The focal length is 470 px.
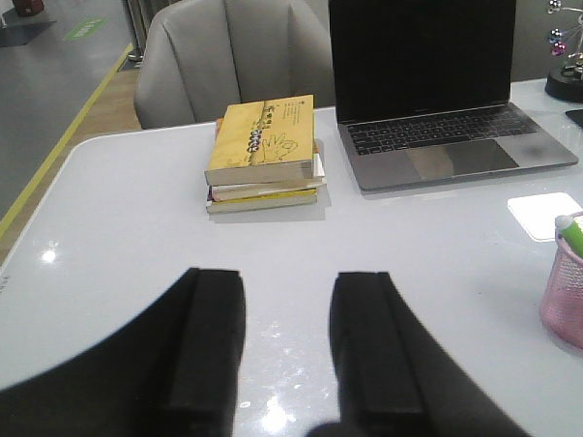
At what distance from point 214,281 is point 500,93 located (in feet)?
2.714

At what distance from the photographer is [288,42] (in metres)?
1.084

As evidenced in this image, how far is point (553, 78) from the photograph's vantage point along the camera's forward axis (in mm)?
832

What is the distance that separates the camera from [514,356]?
43.6cm

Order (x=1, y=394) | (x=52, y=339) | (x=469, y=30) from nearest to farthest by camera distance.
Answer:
(x=1, y=394), (x=52, y=339), (x=469, y=30)

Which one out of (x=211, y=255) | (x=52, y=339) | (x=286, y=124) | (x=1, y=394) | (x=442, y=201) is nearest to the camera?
(x=1, y=394)

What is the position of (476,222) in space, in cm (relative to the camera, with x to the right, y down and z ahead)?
(22.6, 0.5, 58.6)

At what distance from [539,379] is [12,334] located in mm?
519

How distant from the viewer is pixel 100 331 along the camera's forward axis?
50.8 centimetres

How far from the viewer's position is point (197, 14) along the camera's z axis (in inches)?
41.98

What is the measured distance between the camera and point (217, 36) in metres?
1.089

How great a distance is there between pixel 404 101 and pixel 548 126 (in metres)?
0.227

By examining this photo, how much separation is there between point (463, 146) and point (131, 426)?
28.28 inches

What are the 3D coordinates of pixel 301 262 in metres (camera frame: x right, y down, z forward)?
(0.011, 0.051, 0.559)

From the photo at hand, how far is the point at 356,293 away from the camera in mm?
104

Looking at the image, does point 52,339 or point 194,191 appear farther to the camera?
point 194,191

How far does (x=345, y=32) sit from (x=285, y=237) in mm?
363

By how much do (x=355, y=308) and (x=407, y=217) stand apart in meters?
0.528

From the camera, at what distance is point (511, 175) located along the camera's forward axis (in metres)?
0.656

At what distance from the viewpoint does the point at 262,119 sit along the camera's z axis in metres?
0.729

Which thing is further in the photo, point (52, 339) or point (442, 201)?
point (442, 201)

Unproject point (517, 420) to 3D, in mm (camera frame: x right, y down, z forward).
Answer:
(180, 160, 391)

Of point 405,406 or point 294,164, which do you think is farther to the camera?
point 294,164
